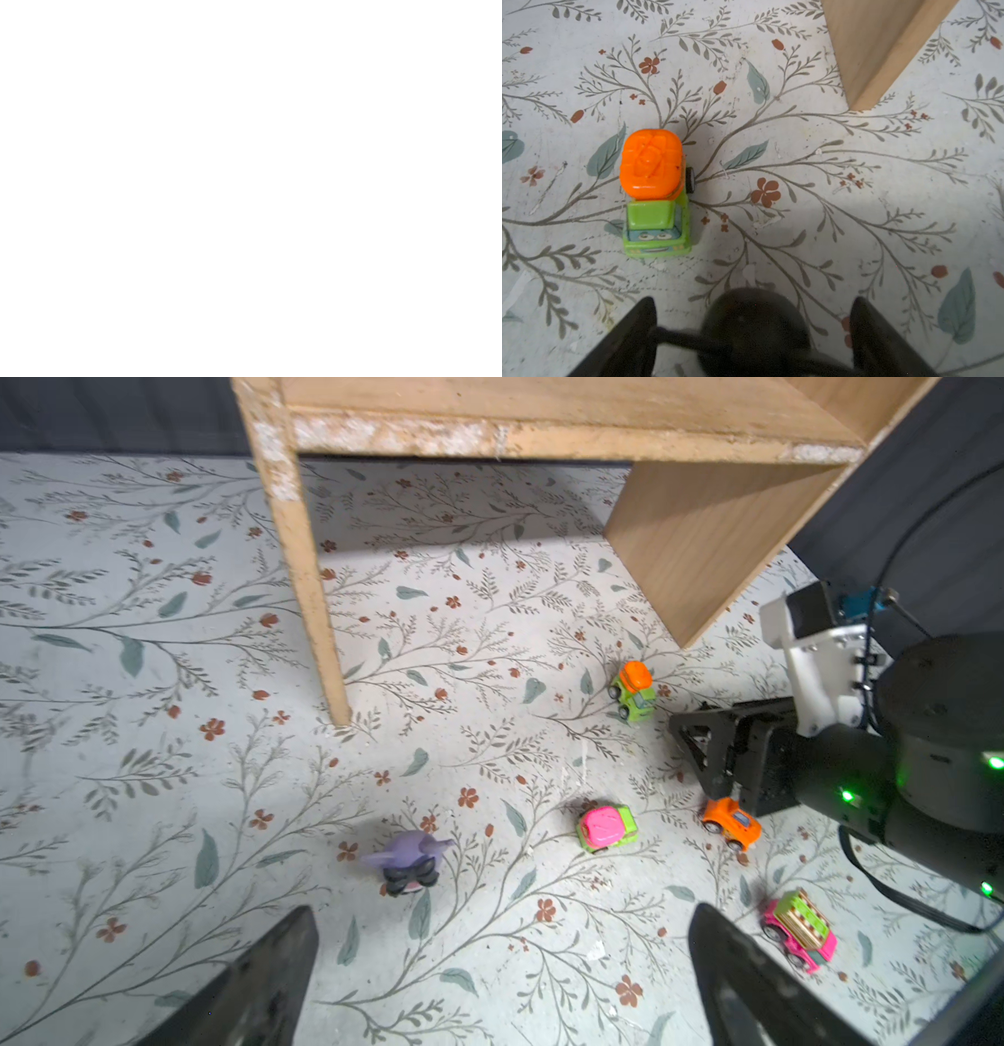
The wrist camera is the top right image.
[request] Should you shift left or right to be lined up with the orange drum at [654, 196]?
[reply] left
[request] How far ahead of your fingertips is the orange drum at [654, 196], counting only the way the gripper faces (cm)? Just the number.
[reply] 3.0
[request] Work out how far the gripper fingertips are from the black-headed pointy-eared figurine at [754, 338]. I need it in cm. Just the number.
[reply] 1.7
